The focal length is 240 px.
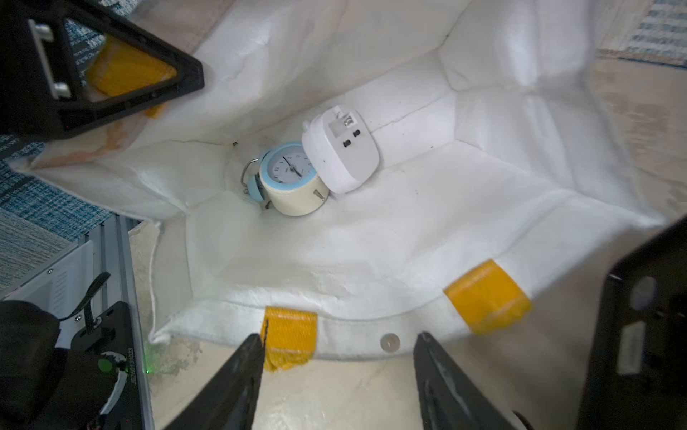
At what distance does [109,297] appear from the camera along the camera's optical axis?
35.4 centimetres

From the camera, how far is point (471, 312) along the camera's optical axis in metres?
0.154

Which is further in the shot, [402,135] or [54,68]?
[402,135]

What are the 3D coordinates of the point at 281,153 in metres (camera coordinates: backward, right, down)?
(-0.316, -0.075, -0.072)

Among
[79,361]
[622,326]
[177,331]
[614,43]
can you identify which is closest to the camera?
[177,331]

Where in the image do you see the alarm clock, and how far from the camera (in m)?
(288, 182), 0.291 m

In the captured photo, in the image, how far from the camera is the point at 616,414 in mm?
145

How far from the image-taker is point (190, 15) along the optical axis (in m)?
0.145

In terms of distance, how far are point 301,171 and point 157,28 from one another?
0.177 m

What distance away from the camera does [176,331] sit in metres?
0.144

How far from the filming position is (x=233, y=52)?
161mm

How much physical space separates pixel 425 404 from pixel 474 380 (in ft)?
0.480

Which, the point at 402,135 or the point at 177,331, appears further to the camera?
the point at 402,135

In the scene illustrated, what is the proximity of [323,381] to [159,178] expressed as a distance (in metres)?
0.210

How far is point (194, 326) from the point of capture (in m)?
0.150

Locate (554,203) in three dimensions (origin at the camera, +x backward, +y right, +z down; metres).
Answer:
(-0.141, 0.126, -0.005)

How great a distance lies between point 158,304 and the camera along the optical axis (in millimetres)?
149

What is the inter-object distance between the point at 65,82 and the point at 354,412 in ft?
0.892
